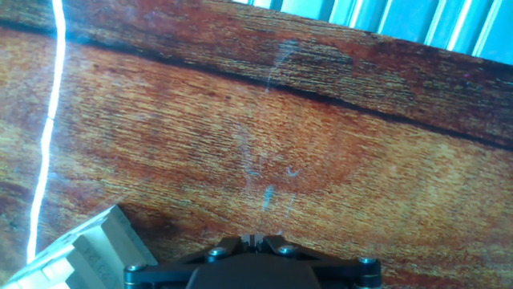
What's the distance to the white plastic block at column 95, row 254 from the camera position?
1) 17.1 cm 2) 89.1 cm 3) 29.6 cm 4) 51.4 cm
3) 29.6 cm
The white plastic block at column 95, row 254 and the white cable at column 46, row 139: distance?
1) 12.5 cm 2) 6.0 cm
1) 12.5 cm
